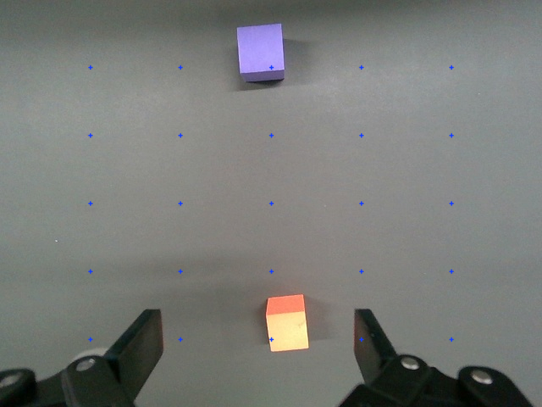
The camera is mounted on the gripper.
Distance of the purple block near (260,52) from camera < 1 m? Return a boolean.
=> true
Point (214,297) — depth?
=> 0.569 m
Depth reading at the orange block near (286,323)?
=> 0.511 m
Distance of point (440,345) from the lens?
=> 0.566 m
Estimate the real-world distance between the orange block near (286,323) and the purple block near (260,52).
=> 0.399 m
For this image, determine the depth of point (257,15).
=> 0.491 m
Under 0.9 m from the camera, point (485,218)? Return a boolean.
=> true
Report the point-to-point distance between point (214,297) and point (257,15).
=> 0.459 m
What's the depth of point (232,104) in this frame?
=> 0.514 m
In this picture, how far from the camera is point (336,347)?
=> 0.575 m
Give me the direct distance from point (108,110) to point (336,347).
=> 0.554 m
